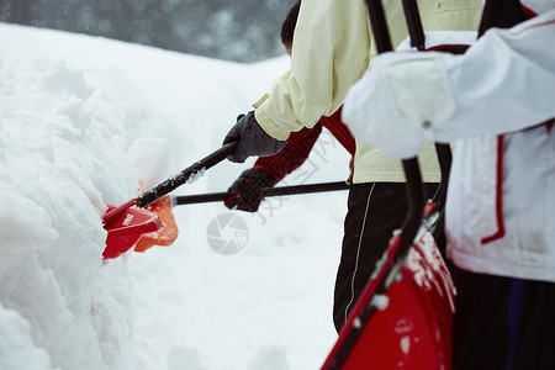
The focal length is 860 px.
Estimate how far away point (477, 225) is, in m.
1.962
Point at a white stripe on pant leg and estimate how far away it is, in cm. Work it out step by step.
Pixel: (359, 253)
Edge pixels: (345, 321), (374, 184)
Size in pixels = sqrt((374 - 345)^2 + (321 - 184)^2) = 140 px
Actual size: about 41.7 cm
Distance = focal length * actual size / size in pixels = 860 * 41.7 / 140 = 256.2 cm
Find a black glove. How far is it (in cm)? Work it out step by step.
Pixel: (252, 139)
Edge pixels: (227, 133), (283, 148)
Size in pixels = sqrt((283 - 227)^2 + (148 - 133)^2) = 58 px
Actual size: about 19.4 cm
Distance = focal length * actual size / size in pixels = 860 * 19.4 / 58 = 287.7 cm
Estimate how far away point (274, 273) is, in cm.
473.8
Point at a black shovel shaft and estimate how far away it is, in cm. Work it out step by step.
Pixel: (265, 193)
Edge pixels: (173, 201), (348, 185)
Size in pixels = sqrt((348 - 173)^2 + (201 - 185)^2) = 176 px
Actual size: about 73.8 cm
Distance = focal length * actual size / size in pixels = 860 * 73.8 / 176 = 360.6 cm
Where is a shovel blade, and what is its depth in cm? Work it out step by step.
Pixel: (128, 231)
Edge pixels: (102, 253), (153, 212)
Size in pixels = sqrt((153 - 102)^2 + (253 - 212)^2) = 65 px
Actual size: about 21.6 cm
Distance = focal length * actual size / size in pixels = 860 * 21.6 / 65 = 285.8 cm
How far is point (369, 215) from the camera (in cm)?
254.2
